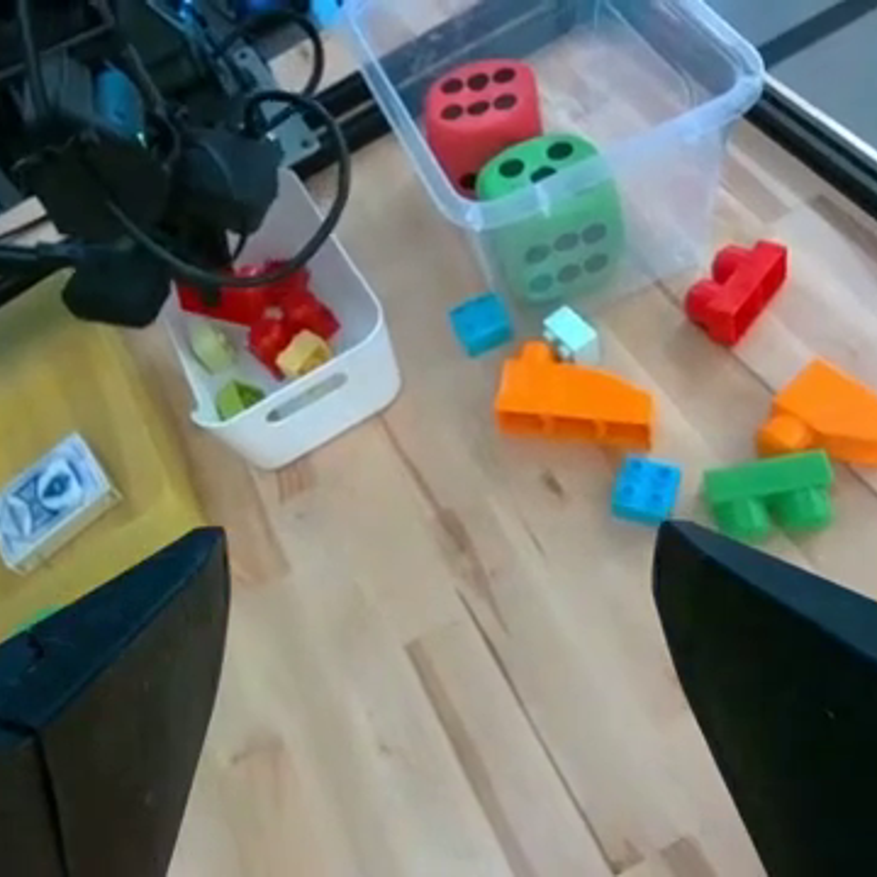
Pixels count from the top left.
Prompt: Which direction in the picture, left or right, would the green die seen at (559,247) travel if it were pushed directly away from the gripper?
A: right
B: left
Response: A

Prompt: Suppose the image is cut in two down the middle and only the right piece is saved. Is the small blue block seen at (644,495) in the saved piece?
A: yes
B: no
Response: A

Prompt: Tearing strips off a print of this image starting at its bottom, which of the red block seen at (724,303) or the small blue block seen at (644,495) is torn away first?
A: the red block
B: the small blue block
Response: B

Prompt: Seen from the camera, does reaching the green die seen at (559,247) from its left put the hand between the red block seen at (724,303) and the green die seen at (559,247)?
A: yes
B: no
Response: B

